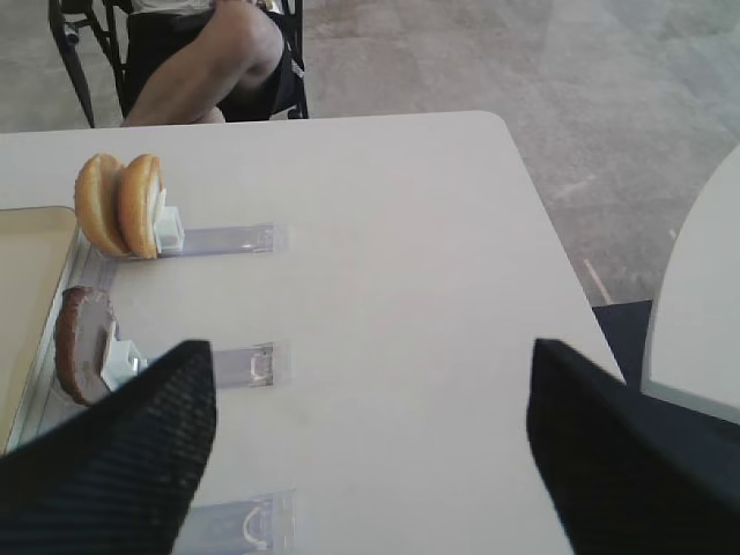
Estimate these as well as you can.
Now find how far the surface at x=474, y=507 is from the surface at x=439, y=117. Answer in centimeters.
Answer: about 48.1 centimeters
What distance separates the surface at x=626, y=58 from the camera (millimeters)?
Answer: about 2415 millimeters
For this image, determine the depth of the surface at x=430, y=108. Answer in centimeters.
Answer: about 210.2 centimeters
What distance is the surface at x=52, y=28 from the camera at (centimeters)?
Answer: about 126.5 centimeters
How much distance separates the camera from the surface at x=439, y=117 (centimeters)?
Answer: about 72.4 centimeters
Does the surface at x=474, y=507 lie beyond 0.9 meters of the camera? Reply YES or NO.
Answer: NO
